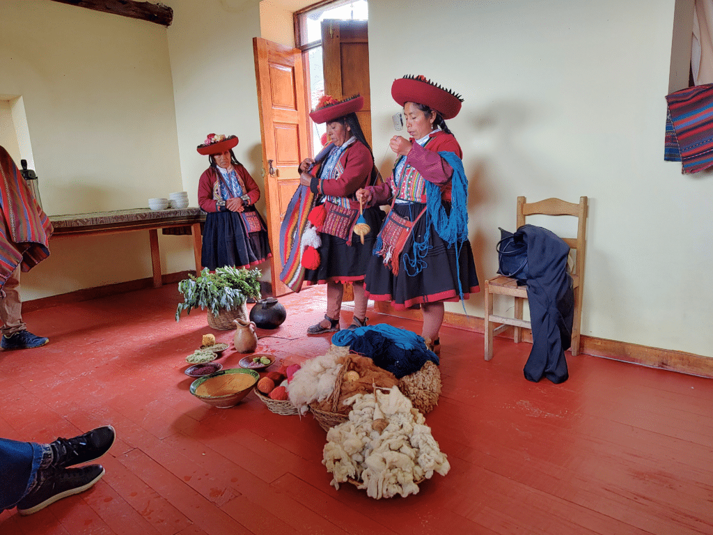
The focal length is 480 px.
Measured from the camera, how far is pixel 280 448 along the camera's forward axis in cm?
205

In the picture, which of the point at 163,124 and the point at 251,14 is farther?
the point at 163,124

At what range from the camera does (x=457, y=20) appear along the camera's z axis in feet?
10.6

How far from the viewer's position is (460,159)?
2602 millimetres

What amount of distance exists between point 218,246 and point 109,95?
84.9 inches

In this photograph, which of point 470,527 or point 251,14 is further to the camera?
point 251,14

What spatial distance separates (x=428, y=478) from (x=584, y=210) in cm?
188

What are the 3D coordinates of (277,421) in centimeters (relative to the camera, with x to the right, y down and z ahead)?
(-37, 73, 229)

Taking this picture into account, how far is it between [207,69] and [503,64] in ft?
10.6

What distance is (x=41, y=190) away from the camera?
180 inches

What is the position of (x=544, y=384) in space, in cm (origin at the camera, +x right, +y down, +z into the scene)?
(100, 62, 255)

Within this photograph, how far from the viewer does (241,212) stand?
4395 mm

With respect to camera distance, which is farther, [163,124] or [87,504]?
[163,124]

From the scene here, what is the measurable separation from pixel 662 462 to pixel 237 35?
4686 millimetres

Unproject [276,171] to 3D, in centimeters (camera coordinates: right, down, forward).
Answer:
(-74, -88, 443)

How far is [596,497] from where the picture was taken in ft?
5.49

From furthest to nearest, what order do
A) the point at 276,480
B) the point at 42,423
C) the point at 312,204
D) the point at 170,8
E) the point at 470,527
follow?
the point at 170,8, the point at 312,204, the point at 42,423, the point at 276,480, the point at 470,527

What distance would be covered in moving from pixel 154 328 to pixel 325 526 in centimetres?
273

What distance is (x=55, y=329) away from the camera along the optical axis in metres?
3.91

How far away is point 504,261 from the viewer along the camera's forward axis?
293cm

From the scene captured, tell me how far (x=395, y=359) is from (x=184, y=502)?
111 centimetres

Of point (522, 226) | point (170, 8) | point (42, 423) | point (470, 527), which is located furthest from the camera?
point (170, 8)

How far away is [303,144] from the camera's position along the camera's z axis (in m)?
4.85
